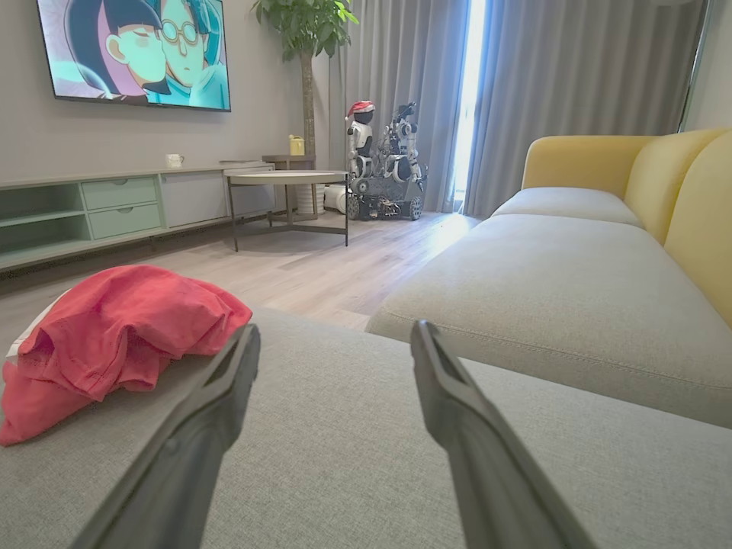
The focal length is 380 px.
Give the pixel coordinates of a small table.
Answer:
[288, 178]

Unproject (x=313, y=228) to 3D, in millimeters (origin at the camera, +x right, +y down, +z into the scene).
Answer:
(-362, -315, 2592)

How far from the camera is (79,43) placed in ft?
6.035

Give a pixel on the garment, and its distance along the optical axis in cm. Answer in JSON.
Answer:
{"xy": [116, 335], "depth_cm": 29.8}

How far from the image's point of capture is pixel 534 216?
4.679ft

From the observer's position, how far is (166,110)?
2.420 meters

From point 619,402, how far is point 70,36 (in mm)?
2597

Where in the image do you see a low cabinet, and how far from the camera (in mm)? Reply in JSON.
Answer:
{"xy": [70, 213], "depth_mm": 1735}

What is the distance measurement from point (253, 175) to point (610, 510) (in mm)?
2190

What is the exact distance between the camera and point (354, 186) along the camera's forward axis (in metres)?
3.560

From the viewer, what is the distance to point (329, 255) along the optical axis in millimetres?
2261

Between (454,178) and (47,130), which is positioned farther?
(454,178)

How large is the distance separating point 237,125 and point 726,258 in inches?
119.95

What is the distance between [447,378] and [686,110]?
11.986 ft

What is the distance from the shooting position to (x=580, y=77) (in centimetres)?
316.8

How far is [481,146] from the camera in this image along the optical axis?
11.783ft

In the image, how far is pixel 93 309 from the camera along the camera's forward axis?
1.033ft

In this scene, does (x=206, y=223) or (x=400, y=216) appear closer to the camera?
(x=206, y=223)

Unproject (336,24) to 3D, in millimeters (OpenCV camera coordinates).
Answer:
(-248, -2056, 3214)

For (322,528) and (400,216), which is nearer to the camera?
(322,528)
